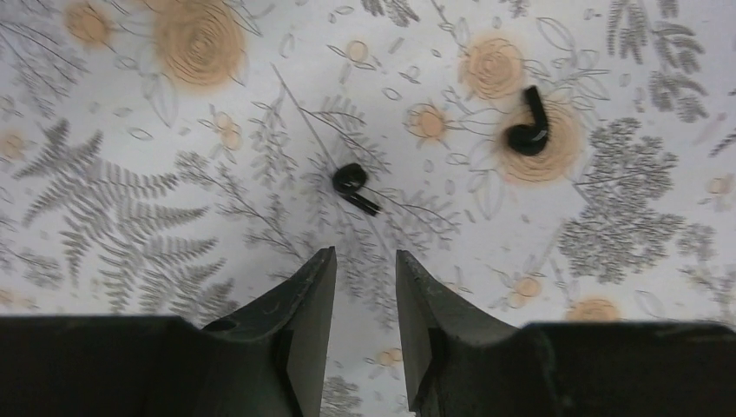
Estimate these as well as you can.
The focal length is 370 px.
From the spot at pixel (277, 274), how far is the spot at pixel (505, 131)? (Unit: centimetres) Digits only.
14.3

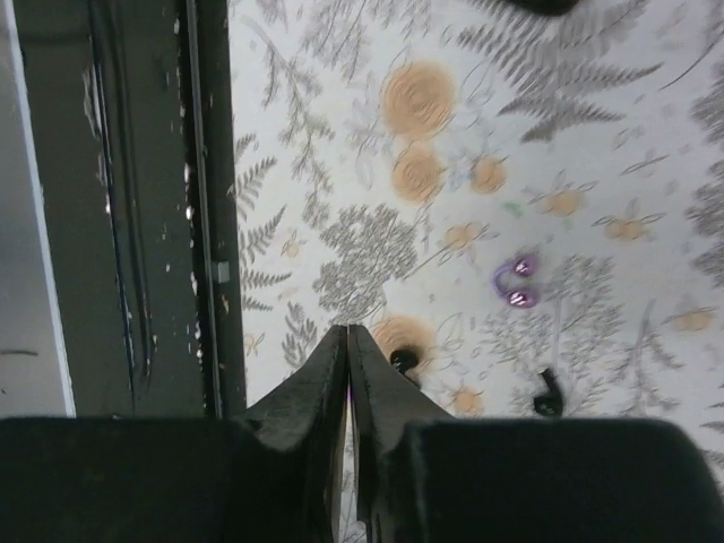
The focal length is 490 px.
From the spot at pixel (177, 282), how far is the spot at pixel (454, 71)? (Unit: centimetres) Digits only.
22.3

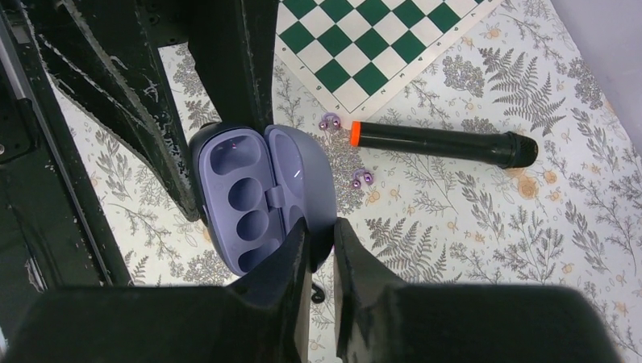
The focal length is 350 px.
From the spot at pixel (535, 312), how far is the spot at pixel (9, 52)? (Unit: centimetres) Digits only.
64.0

